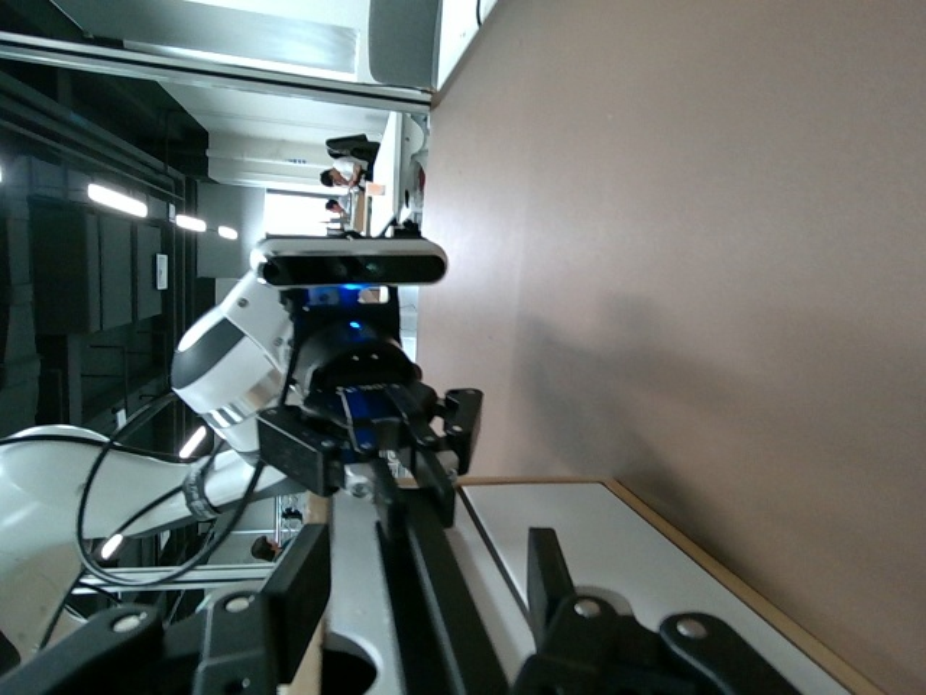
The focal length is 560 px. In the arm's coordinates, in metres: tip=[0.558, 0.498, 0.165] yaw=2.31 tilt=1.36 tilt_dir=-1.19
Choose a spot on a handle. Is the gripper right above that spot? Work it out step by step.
Handle: at (434, 594)
Going straight down, the gripper lands at: (879, 532)
Offset right in the picture: about -0.017 m
Offset up in the picture: about -0.014 m
Picture right, in the arm's axes = (cos(yaw), sin(yaw)) = (cos(2.31), sin(2.31)) = (-0.674, 0.739)
Picture up, in the arm's axes = (-sin(yaw), cos(yaw)) = (-0.739, -0.674)
Move = offset right * picture right + offset up * picture up = -0.017 * (-0.674, 0.739) + (-0.014) * (-0.739, -0.674) = (0.022, -0.003) m
New position = tip + move = (0.558, 0.498) + (0.022, -0.003) = (0.580, 0.495) m
Distance to move = sqrt(0.022^2 + (-0.003)^2) = 0.022 m
Lined up (within 0.02 m)? 0.022 >= 0.02, so no
